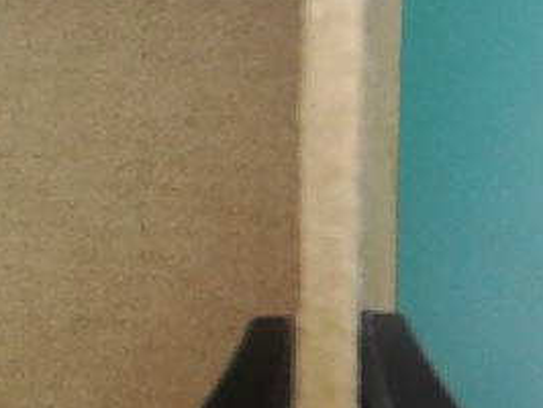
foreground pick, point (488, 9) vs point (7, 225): point (7, 225)
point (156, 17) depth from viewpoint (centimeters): 19.0
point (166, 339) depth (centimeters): 18.7
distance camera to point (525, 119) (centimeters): 46.3
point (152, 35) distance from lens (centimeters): 19.0
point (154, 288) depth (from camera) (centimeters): 18.8
